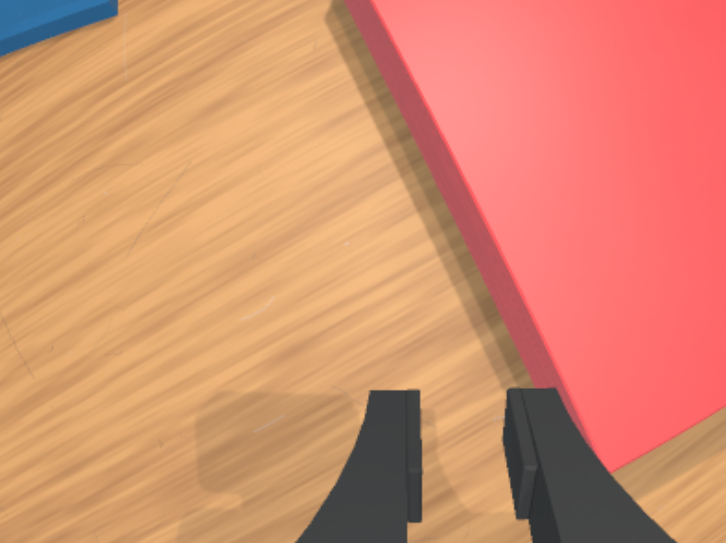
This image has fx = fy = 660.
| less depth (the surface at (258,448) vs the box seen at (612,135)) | the box seen at (612,135) |
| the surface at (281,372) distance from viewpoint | 0.249m |
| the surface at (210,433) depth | 0.247m |
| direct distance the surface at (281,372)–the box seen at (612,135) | 0.148m |
